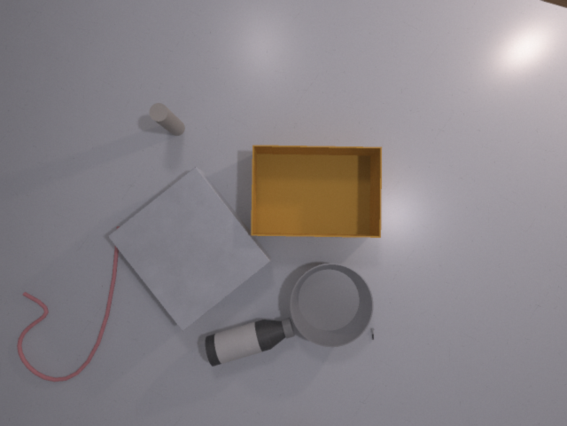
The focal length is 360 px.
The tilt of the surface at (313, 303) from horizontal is 0°.
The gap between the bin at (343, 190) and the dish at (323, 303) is 1.6 inches.
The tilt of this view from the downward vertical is 1°.
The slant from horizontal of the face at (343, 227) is 0°.
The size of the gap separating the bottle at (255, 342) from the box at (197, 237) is 1.2 inches.
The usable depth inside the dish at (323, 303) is 1.4 inches.
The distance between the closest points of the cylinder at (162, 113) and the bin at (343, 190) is 4.9 inches.
